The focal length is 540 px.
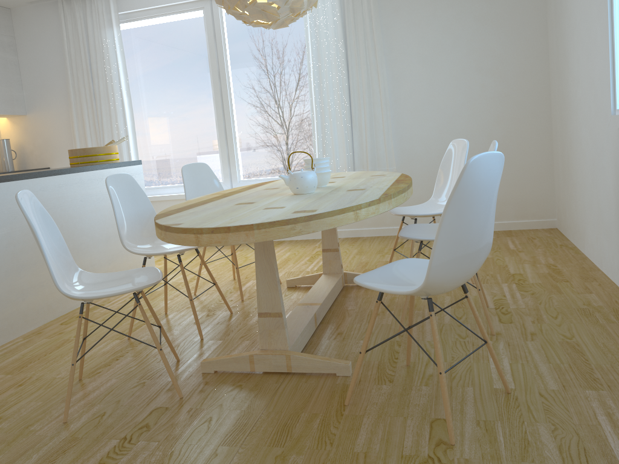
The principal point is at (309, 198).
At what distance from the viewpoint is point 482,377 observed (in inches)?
82.7

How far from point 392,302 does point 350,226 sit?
6.95 feet

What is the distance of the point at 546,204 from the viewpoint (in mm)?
4737

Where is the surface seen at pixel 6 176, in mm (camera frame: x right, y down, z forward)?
(-1778, -130, 3145)

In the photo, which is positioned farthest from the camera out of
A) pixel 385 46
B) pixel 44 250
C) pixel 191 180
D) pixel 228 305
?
pixel 385 46

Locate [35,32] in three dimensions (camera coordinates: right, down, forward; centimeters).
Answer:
(-296, -180, 579)

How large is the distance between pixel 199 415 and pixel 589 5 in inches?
123

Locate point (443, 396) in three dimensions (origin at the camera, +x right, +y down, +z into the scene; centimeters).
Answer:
(43, 63, 171)

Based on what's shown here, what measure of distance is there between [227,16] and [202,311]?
324 cm

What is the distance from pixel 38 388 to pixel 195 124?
356 cm

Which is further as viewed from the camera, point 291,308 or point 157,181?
point 157,181

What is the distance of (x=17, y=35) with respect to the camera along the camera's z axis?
19.2 ft

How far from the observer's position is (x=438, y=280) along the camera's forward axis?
5.51ft

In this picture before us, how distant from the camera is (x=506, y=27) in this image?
463 centimetres

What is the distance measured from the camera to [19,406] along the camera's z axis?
2236mm

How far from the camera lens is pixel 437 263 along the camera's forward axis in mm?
1647

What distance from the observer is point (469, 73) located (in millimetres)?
4752

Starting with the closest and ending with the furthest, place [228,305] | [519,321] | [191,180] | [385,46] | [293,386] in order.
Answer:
[293,386], [519,321], [228,305], [191,180], [385,46]

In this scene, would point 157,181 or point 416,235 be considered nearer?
point 416,235

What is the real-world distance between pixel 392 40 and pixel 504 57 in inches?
39.1

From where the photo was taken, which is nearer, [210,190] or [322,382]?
[322,382]

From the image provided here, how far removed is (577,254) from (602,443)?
7.94ft

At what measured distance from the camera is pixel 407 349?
2.24 metres
